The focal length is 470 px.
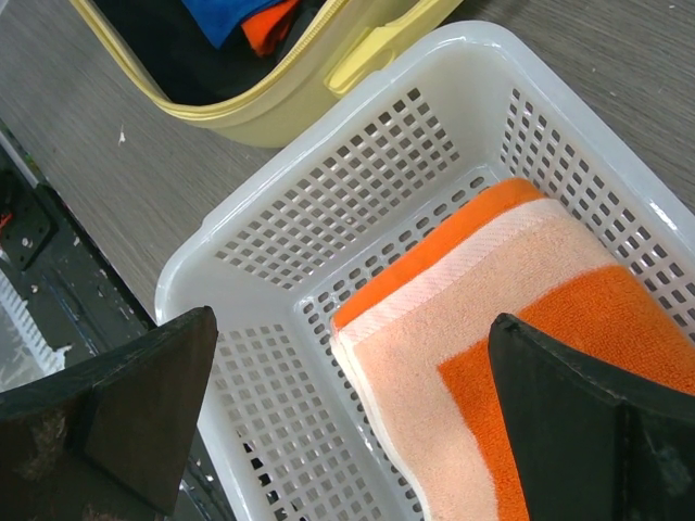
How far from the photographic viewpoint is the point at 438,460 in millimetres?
266

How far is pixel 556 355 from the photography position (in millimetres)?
102

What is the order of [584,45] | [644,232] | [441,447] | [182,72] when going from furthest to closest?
[182,72], [584,45], [441,447], [644,232]

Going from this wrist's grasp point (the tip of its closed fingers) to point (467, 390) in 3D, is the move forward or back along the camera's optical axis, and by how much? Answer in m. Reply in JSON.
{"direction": "forward", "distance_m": 0.114}

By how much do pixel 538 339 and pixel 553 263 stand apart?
0.13 m

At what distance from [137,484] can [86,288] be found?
1.459ft

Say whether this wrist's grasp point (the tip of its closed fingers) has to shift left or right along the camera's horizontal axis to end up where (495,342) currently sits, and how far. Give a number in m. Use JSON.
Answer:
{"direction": "right", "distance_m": 0.044}

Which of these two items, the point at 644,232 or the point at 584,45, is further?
the point at 584,45

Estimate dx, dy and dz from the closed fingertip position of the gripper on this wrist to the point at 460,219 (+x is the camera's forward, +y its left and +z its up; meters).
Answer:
(0.126, -0.066, 0.044)

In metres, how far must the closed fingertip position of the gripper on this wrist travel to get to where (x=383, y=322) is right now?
0.15

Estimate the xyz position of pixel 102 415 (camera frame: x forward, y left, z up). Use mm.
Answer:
(85, 44, -28)

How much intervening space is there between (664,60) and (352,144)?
21.0 cm

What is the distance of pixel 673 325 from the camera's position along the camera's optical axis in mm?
213

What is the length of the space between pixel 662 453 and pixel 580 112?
0.18 m

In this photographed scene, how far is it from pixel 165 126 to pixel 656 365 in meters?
0.45

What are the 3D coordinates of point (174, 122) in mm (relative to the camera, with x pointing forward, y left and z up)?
(467, 170, 136)

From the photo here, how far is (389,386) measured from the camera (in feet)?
0.93

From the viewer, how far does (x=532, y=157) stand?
26.6 centimetres

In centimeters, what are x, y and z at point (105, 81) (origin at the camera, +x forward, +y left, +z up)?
(52.0, 26.4, 19.6)

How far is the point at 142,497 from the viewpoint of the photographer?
101 millimetres

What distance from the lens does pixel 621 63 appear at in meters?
0.30

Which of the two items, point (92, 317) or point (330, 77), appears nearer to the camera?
point (330, 77)

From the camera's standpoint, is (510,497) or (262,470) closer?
(510,497)

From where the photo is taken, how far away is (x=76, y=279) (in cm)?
49.1

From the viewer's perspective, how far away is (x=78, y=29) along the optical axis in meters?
0.55

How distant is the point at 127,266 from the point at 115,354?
0.40 meters

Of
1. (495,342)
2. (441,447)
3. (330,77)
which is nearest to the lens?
(495,342)
